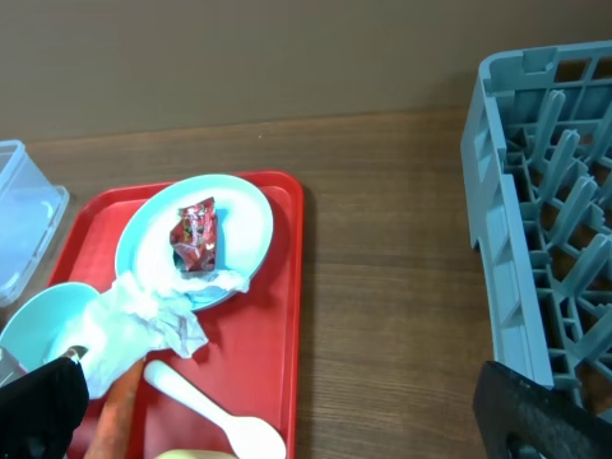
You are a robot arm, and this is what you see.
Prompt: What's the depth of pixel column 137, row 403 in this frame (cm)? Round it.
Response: 37 centimeters

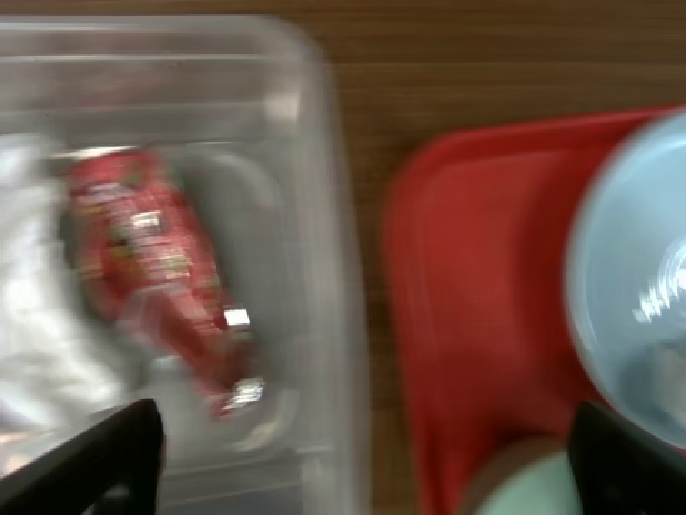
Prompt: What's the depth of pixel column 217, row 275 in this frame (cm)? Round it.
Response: 23 centimeters

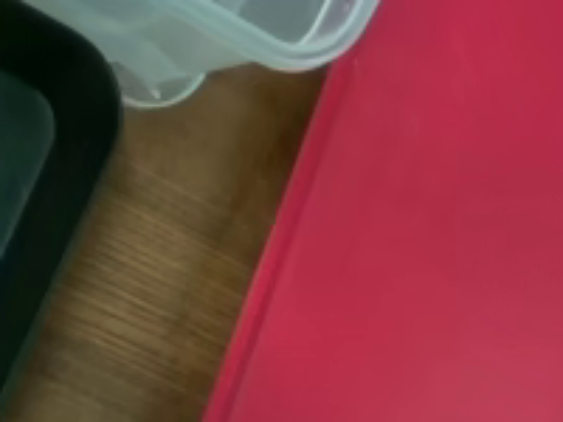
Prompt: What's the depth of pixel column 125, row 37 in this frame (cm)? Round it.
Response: 26 centimeters

